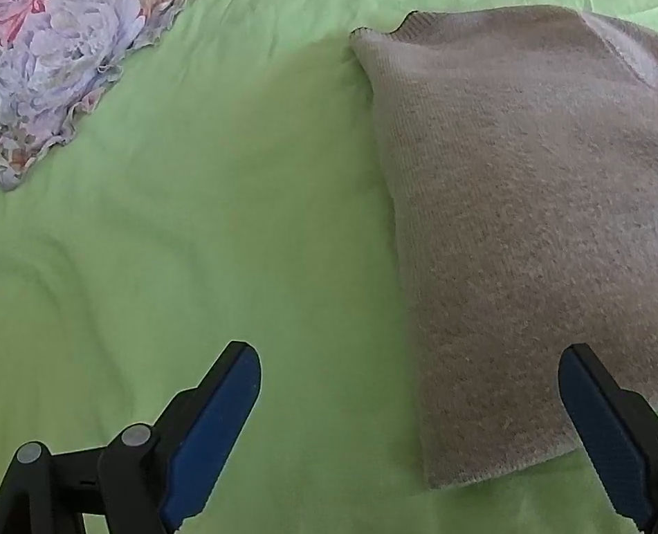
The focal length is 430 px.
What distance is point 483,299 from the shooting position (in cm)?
14.5

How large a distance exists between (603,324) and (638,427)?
0.07 meters

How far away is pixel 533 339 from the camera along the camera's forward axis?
13.5 cm

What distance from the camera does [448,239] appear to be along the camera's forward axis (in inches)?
6.28

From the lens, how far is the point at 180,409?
0.09 m

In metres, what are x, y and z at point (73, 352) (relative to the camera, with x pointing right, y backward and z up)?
(-0.150, -0.213, -0.051)

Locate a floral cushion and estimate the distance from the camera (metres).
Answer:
(65,37), 0.345 metres

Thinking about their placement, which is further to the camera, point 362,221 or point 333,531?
point 362,221

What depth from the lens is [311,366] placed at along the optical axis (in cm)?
18.7

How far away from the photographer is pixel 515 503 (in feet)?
0.45

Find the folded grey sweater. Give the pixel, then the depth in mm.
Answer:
(570, 209), 147 mm

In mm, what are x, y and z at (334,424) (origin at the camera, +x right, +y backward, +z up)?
(0, -171, -66)

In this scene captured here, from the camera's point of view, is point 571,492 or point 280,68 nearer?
point 571,492

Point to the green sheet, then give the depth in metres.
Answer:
[176, 251], 0.242 metres

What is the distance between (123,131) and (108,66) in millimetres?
137

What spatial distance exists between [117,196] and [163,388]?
0.523ft

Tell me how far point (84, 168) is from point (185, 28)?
0.22 meters

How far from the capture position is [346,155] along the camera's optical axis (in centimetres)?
25.6

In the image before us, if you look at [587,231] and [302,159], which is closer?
[587,231]

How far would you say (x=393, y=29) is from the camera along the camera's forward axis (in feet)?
1.07
